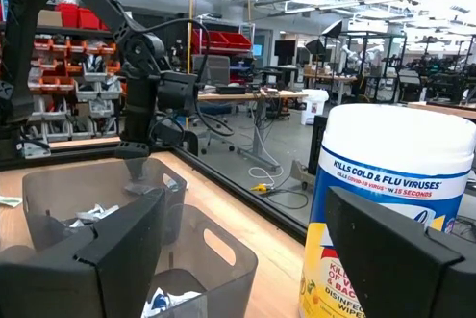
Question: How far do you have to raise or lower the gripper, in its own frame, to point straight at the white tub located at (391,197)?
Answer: down 5.4 cm

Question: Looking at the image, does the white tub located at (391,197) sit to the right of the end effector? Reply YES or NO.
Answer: YES

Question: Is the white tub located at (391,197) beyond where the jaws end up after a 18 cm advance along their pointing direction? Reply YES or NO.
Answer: NO

